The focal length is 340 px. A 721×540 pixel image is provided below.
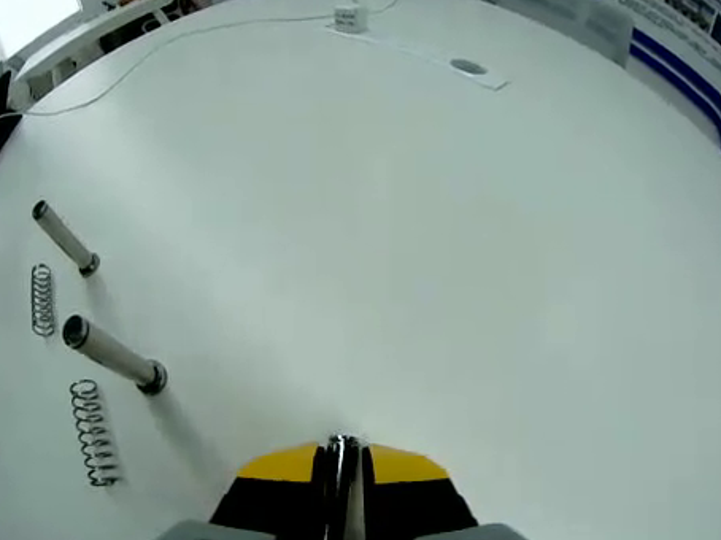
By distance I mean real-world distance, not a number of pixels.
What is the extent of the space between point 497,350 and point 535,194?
11.8 cm

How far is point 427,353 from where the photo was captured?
140 mm

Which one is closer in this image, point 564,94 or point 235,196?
point 235,196

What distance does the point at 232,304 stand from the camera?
149 millimetres

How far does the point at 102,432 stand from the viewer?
0.109 m

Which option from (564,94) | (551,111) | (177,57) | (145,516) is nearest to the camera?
(145,516)

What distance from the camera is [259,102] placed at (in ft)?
0.821

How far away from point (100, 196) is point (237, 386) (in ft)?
0.627

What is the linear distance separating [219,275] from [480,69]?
34.7 centimetres

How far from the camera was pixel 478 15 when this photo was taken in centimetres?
50.7

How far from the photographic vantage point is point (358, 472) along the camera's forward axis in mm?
107

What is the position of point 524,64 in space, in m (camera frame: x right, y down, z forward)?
(0.222, -0.278, 0.347)

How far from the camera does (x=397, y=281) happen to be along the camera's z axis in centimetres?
15.8

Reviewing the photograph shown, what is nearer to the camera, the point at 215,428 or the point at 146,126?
the point at 215,428

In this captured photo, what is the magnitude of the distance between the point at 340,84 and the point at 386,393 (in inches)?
10.14

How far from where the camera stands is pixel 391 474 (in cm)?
8.3

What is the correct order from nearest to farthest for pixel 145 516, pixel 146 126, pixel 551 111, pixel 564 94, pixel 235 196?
1. pixel 145 516
2. pixel 235 196
3. pixel 146 126
4. pixel 551 111
5. pixel 564 94

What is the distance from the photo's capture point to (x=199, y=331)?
0.462 ft

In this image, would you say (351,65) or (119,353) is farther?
(351,65)

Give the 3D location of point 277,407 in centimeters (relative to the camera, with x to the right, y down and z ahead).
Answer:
(-3.4, 5.6, 12.5)

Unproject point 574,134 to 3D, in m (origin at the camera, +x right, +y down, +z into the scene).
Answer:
(0.205, -0.132, 0.254)

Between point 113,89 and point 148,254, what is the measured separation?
0.353 metres

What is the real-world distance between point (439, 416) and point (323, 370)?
0.171 ft
